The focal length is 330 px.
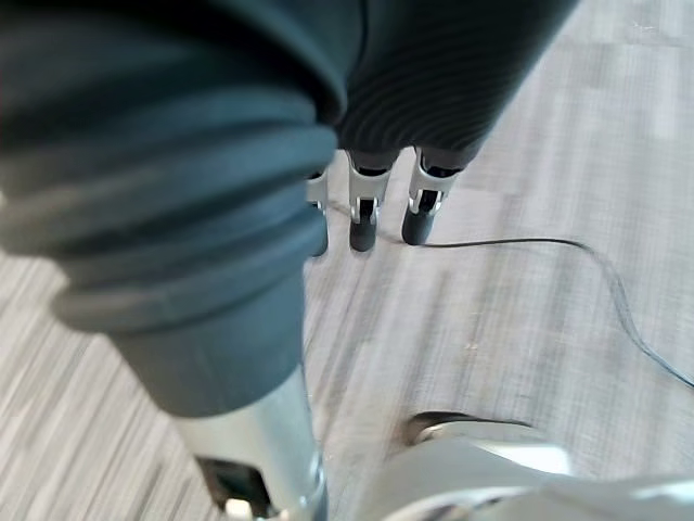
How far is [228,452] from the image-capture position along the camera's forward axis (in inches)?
2.54

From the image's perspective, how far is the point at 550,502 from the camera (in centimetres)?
18.2

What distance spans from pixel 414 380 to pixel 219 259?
53.9cm

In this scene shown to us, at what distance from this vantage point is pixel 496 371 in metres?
0.515

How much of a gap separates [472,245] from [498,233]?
0.158ft

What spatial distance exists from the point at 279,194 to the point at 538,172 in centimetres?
67.0

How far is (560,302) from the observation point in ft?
1.711

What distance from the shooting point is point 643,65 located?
59.5 cm

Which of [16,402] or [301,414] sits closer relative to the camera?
[301,414]

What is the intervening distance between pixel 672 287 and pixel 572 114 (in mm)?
344

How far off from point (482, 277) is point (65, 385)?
0.937 m

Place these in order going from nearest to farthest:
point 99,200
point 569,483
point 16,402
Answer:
point 99,200 → point 569,483 → point 16,402

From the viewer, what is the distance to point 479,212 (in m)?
0.599

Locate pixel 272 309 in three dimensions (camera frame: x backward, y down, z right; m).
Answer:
(-0.061, 0.007, -0.013)

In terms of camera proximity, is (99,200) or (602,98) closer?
(99,200)

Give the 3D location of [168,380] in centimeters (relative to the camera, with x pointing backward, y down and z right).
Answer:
(-5.7, 1.8, -3.0)

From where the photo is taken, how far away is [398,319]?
1.897 ft

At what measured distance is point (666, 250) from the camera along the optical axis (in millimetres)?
503

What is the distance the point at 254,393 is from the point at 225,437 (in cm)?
1.0

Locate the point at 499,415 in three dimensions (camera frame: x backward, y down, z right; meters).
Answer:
(-0.496, 0.211, 0.240)

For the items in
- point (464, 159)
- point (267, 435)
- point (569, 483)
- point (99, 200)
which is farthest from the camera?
point (569, 483)

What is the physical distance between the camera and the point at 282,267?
0.061 m

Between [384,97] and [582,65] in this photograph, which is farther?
[582,65]
